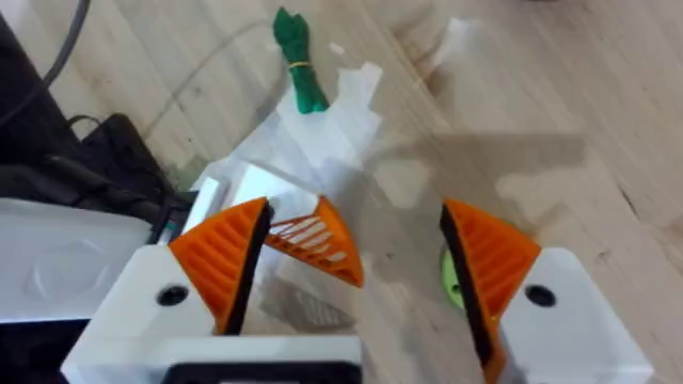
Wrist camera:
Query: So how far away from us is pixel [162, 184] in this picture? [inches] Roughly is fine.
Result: Somewhere near 17 in.
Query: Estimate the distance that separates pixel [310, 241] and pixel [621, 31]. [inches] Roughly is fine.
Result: 13 in
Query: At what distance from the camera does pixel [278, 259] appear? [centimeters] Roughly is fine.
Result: It's 42 cm away.
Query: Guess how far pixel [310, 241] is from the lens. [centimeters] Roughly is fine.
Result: The depth is 24 cm.
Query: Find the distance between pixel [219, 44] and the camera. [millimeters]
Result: It's 411 mm away.
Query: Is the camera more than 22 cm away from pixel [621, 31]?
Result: yes
